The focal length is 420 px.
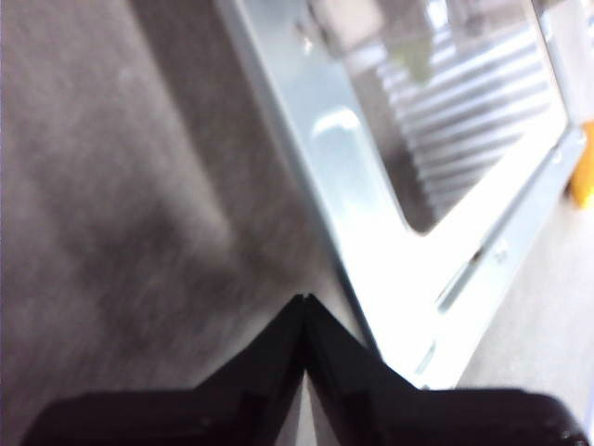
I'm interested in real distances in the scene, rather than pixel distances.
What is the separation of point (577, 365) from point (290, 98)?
1.400 ft

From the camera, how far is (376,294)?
0.114 m

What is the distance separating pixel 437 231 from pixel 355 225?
4.6 cm

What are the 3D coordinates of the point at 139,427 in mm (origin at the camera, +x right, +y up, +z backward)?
(-20, -25, -52)

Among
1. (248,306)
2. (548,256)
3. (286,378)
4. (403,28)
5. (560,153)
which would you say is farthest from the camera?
(548,256)

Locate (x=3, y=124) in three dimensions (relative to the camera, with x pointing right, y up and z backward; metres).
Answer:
(-0.069, 0.023, -0.097)

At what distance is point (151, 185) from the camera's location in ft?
0.395

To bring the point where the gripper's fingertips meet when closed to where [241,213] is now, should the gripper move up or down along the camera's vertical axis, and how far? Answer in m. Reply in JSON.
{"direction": "up", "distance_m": 0.033}

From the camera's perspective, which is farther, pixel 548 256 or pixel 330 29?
pixel 548 256

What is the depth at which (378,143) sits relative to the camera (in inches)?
8.09

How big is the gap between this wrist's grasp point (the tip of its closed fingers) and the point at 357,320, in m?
0.016

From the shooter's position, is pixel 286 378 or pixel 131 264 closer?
pixel 286 378

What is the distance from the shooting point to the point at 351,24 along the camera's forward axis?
0.357 ft

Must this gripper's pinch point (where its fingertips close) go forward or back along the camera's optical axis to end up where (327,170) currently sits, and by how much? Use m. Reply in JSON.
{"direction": "back", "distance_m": 0.017}

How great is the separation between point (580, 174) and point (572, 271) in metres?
0.107

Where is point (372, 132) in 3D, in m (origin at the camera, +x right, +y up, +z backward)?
(0.033, 0.044, -0.203)

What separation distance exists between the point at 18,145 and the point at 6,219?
18 millimetres

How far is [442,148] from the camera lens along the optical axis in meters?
0.253

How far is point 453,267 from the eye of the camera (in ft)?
0.481

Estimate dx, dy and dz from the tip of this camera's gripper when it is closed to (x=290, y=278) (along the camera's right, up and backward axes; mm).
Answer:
(-6, 10, -30)

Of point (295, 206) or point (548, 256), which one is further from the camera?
point (548, 256)

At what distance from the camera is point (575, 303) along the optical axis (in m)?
0.420

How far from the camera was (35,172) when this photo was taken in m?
0.101

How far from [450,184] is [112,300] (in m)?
0.201

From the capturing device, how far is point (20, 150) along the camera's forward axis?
99 millimetres

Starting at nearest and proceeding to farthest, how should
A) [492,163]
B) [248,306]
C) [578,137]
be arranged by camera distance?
[248,306] → [492,163] → [578,137]

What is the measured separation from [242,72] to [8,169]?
0.082m
